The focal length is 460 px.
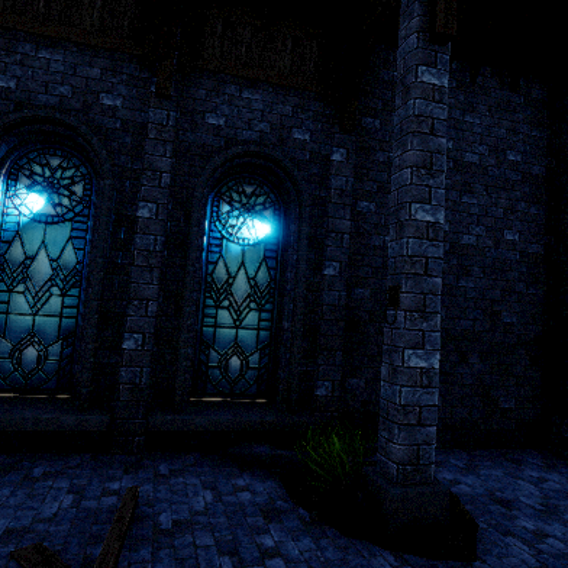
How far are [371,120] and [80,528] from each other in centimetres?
715

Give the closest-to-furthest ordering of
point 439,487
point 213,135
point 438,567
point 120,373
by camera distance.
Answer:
point 438,567 → point 439,487 → point 120,373 → point 213,135

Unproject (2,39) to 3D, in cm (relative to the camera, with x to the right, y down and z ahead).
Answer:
(-403, -351, 653)

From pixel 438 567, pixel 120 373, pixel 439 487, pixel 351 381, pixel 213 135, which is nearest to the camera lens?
pixel 438 567

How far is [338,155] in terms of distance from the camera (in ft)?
25.4

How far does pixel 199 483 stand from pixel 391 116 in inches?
260

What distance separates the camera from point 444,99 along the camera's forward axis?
518 centimetres

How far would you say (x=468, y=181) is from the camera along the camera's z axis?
8.49 m

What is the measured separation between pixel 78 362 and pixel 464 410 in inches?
253

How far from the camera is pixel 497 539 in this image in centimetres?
491

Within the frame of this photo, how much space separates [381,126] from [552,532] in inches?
249

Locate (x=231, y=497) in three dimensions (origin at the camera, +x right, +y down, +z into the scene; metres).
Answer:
(-0.61, 2.46, 5.50)

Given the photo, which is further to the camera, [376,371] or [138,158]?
[376,371]

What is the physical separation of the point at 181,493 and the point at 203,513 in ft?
1.94

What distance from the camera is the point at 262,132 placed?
749cm

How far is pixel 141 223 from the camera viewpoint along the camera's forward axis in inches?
271

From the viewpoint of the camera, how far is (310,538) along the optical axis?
15.3 feet

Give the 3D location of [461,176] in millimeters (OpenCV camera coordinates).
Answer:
(3290, -2018, 8460)

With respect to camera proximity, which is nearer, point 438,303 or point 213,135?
point 438,303

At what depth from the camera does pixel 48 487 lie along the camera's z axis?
542cm

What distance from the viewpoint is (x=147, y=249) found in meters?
6.90

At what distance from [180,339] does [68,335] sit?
1.72m
